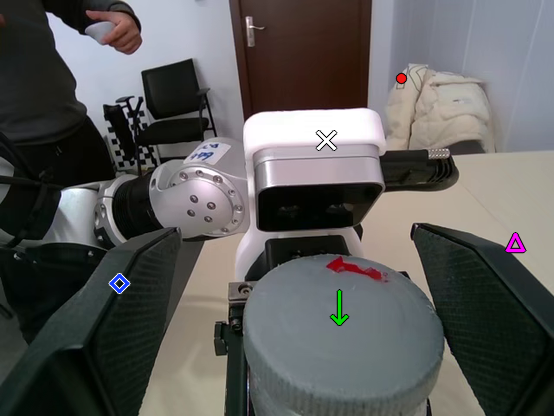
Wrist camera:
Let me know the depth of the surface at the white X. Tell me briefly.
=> Around 10.2cm.
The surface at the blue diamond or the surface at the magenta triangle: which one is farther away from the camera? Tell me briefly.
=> The surface at the magenta triangle is deeper.
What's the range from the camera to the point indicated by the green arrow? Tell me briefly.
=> Looks like 7.5cm.
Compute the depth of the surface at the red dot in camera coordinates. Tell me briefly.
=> The surface at the red dot sits about 125.7cm away.
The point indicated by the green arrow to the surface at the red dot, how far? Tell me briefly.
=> The distance is about 136.6cm.
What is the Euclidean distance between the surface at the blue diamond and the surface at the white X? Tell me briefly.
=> About 6.8cm apart.
